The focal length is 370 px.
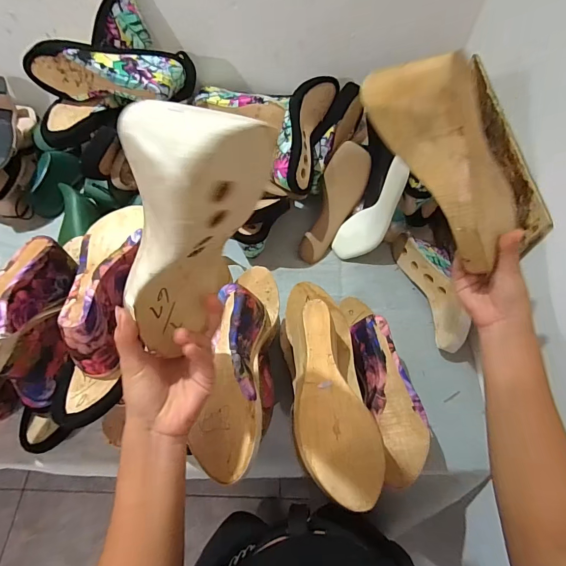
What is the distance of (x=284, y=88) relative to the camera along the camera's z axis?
0.77 m

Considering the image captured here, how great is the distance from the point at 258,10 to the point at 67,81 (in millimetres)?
362

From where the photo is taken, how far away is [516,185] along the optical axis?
512mm

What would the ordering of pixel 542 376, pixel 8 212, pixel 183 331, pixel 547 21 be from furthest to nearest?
1. pixel 8 212
2. pixel 547 21
3. pixel 542 376
4. pixel 183 331

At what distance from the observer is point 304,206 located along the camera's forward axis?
2.650 feet

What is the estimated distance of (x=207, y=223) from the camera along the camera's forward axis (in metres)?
0.21

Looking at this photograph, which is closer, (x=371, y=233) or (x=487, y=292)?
(x=487, y=292)

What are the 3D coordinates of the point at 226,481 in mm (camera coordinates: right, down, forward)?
(-55, 192, 359)

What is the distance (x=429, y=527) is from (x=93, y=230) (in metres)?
0.78

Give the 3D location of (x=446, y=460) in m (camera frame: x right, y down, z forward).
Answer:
(0.248, 0.269, 0.563)

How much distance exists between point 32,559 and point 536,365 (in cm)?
146.3

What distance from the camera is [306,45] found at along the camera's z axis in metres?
0.73

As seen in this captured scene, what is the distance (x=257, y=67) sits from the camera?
743 millimetres

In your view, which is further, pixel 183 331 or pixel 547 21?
pixel 547 21

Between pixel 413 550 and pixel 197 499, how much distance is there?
0.61 m

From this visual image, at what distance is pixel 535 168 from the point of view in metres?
0.51

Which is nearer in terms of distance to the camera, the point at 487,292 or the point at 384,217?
the point at 487,292

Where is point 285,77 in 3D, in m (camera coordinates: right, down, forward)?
(0.006, -0.420, 0.759)

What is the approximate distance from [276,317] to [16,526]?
4.116ft

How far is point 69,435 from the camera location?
1.814ft

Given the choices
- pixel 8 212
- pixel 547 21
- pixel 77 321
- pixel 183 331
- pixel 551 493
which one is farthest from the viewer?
pixel 8 212

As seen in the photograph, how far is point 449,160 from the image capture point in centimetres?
34.0

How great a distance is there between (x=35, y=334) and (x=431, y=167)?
49.7 centimetres
